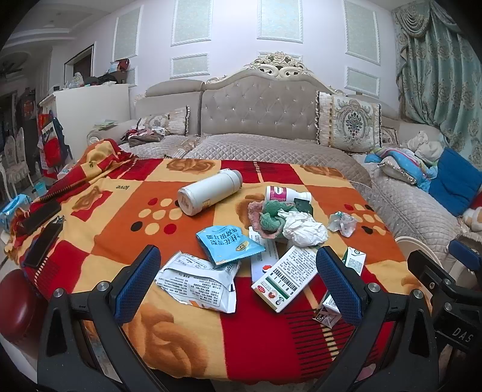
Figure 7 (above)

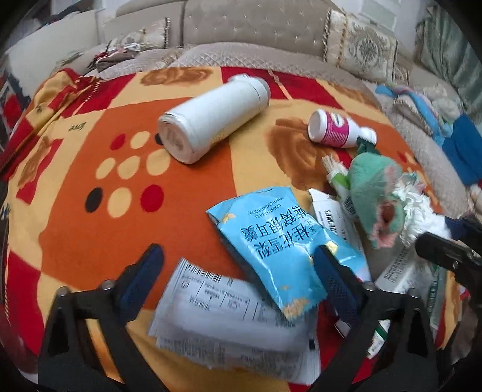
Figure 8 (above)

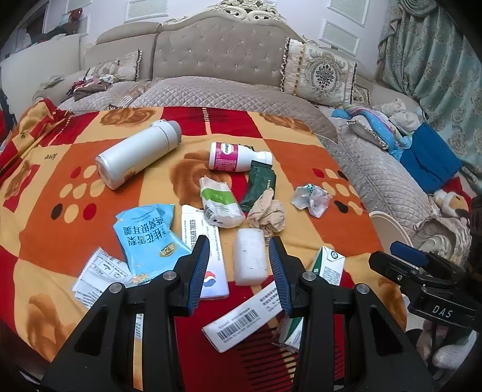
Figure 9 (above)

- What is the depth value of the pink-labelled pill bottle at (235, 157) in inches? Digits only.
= 11.8
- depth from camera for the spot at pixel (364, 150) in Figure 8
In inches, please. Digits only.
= 8.3
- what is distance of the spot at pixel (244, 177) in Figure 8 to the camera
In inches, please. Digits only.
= 7.9
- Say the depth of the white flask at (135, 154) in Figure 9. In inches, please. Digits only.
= 10.2
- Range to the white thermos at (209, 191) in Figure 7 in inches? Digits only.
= 15.8
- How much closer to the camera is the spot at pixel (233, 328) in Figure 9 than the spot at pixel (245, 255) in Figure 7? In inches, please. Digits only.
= 5.1
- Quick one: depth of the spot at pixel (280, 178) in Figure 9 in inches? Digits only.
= 13.5
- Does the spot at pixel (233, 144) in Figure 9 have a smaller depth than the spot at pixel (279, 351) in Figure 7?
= nope
